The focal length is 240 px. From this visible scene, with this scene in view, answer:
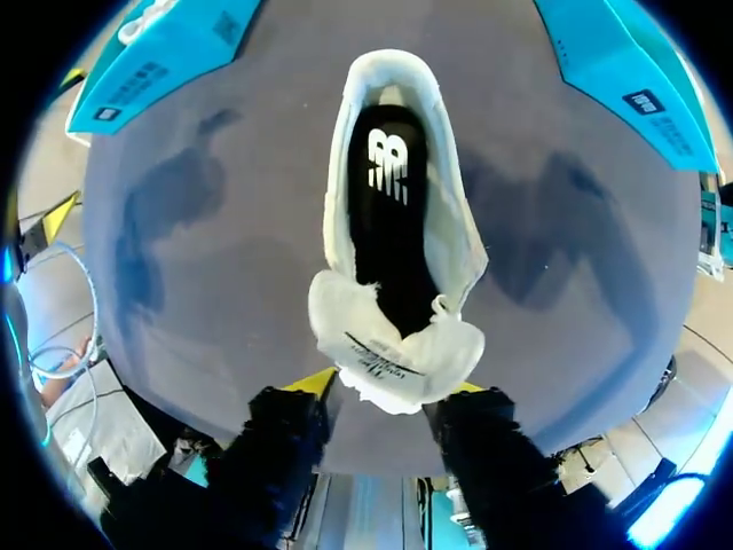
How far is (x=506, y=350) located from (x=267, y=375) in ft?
0.980

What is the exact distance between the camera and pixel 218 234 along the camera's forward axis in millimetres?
220

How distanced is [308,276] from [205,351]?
21.3 centimetres

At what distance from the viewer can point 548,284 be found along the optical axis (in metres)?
0.225

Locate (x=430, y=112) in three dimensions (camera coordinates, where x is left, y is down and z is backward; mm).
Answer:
(-26, -92, -106)

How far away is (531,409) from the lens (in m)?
0.280

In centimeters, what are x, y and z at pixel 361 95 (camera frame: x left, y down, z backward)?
(1.2, -10.3, -10.4)

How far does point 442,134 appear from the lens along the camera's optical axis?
11.2cm

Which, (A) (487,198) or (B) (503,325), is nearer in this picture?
(A) (487,198)

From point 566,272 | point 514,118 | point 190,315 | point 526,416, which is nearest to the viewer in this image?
point 514,118

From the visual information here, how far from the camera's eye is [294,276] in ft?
0.759

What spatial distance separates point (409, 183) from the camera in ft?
0.552

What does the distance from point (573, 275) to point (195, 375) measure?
0.561 meters

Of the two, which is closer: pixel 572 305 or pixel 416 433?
pixel 572 305

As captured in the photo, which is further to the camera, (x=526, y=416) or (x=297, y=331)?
(x=526, y=416)

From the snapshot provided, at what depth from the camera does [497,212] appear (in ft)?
0.679

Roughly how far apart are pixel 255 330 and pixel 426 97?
0.909 feet

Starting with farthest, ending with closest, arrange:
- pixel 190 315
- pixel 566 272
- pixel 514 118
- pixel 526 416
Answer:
pixel 526 416, pixel 190 315, pixel 566 272, pixel 514 118

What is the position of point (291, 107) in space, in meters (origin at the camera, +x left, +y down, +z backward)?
(0.091, -0.174, -0.182)

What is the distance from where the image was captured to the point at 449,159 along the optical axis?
0.118 meters

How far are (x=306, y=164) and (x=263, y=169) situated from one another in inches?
1.83

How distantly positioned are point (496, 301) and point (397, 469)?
1.084ft

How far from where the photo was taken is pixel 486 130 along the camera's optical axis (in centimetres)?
18.4
